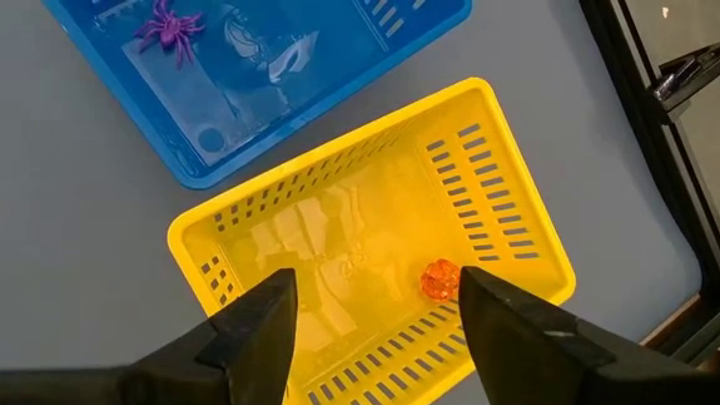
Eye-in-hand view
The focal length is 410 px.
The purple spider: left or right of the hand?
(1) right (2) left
(2) left
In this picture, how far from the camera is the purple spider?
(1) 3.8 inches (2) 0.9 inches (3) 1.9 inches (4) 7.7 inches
(4) 7.7 inches
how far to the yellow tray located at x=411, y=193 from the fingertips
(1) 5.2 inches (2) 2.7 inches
(1) 5.2 inches
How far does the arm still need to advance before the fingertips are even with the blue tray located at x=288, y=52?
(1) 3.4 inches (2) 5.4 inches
(2) 5.4 inches
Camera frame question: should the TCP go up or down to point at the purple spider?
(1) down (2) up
(2) up
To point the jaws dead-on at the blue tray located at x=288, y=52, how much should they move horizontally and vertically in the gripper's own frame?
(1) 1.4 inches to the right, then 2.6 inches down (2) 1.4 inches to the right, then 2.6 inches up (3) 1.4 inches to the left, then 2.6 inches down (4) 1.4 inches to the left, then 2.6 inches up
(4) 1.4 inches to the left, then 2.6 inches up
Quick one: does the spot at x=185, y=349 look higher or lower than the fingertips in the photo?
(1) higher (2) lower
(2) lower
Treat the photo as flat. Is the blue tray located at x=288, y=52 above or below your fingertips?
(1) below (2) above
(2) above
